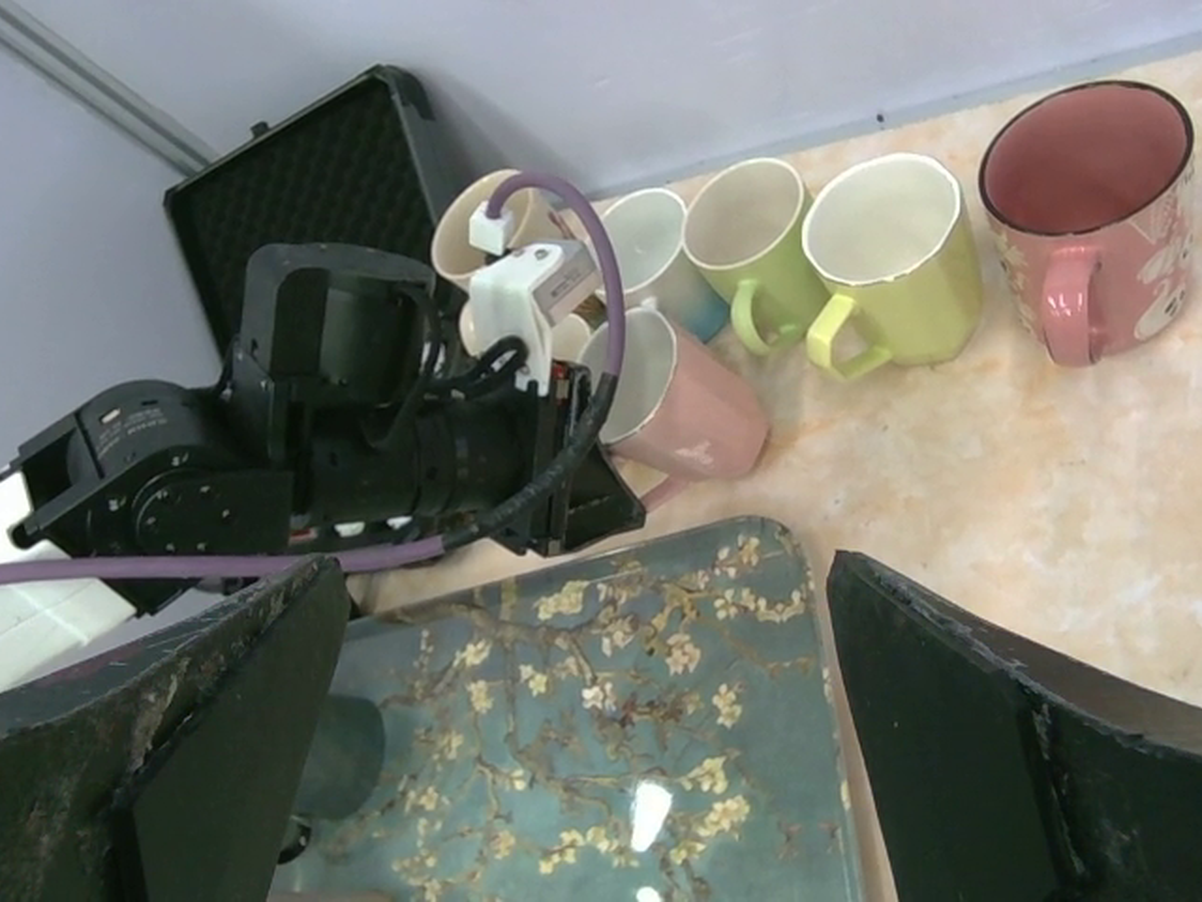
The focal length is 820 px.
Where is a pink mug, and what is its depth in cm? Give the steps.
Position in the image: (1084, 179)
Endpoints: (1065, 91), (1141, 341)
Apparent size = √((1141 - 1065)² + (341 - 91)²) = 261 px
Actual size ≈ 13.4 cm
Depth = focal length × actual size / apparent size = 820 × 13.4 / 261 = 42.1 cm
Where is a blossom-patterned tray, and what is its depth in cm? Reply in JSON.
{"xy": [615, 769], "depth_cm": 49.7}
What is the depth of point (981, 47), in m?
0.56
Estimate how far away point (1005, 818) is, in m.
0.09
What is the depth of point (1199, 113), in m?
0.47
